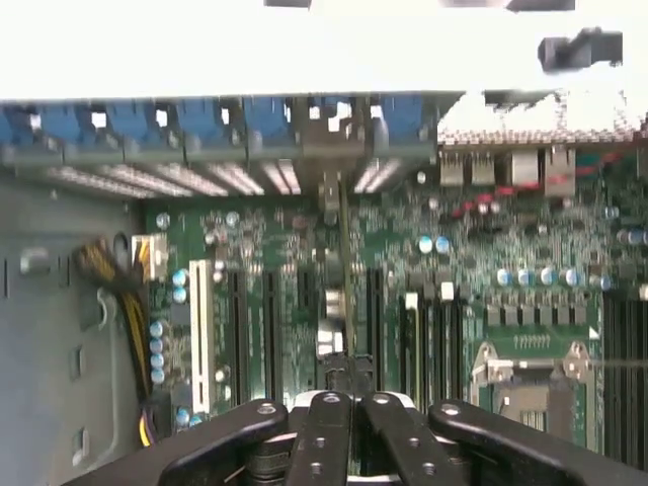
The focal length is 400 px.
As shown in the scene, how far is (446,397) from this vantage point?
0.237m

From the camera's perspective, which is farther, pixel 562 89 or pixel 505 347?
pixel 505 347

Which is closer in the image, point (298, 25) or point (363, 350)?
point (298, 25)

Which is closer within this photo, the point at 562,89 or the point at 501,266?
the point at 562,89

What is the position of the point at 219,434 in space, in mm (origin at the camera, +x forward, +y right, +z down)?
(91, -24, 43)

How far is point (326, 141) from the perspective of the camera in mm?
130

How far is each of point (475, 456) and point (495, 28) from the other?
99 mm

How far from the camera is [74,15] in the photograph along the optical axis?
3.43 inches

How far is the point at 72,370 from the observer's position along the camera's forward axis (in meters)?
0.178

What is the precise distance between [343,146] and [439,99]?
0.033 meters

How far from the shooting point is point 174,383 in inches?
9.28

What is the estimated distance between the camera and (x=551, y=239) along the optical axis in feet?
0.780

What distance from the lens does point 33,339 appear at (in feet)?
0.505

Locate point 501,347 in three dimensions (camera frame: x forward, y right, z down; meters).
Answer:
(0.238, 0.107, 0.060)

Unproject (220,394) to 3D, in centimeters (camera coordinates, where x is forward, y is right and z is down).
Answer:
(23.6, -6.1, 8.7)

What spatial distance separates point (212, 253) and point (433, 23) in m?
0.182

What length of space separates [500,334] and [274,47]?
213mm

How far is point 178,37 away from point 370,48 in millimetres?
43

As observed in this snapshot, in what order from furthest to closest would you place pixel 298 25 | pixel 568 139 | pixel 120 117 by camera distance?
pixel 568 139
pixel 120 117
pixel 298 25

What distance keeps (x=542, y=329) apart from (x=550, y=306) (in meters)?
0.015

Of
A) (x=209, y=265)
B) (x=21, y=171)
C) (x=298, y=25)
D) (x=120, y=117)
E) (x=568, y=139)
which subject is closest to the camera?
(x=298, y=25)

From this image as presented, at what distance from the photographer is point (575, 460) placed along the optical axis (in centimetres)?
8.0

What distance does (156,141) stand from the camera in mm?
128
